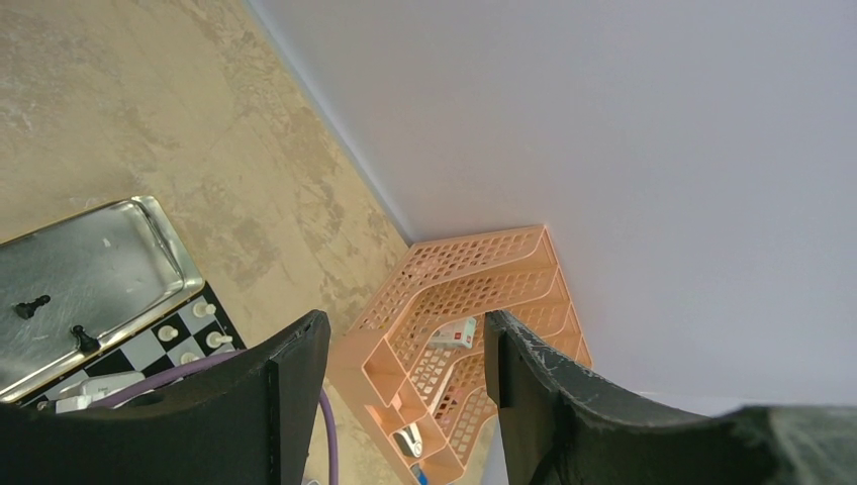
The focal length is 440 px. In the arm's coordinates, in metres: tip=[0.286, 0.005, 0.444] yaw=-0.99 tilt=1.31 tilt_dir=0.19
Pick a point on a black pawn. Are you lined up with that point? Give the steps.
Black pawn: at (87, 344)
Where the gripper would land, going straight down: (29, 348)
Error right in the image ≈ 0.038 m
Error up in the image ≈ 0.005 m
Image right, in the arm's axes = (cos(yaw), sin(yaw)) = (cos(-0.99), sin(-0.99)) = (0.549, -0.836)
Image up, in the arm's axes = (-sin(yaw), cos(yaw)) = (0.836, 0.549)
Move = error right × image right + error up × image up = 0.038 × (0.549, -0.836) + 0.005 × (0.836, 0.549) = (0.025, -0.029) m
Goal = tip + move = (0.286, 0.005) + (0.025, -0.029) = (0.311, -0.024) m
Length of the move = √(0.025² + (-0.029)²) = 0.038 m
Lined up (within 0.02 m)? 0.038 ≥ 0.02, so no
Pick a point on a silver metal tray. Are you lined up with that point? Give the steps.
Silver metal tray: at (105, 260)
Where the gripper would land, going straight down: (29, 348)
Error right in the image ≈ 0.041 m
Error up in the image ≈ 0.089 m
Image right, in the arm's axes = (cos(yaw), sin(yaw)) = (cos(-0.99), sin(-0.99)) = (0.549, -0.836)
Image up, in the arm's axes = (-sin(yaw), cos(yaw)) = (0.836, 0.549)
Move = error right × image right + error up × image up = 0.041 × (0.549, -0.836) + 0.089 × (0.836, 0.549) = (0.097, 0.015) m
Goal = tip + move = (0.286, 0.005) + (0.097, 0.015) = (0.383, 0.020) m
Length of the move = √(0.097² + 0.015²) = 0.098 m
Lined up (within 0.02 m)? 0.098 ≥ 0.02, so no
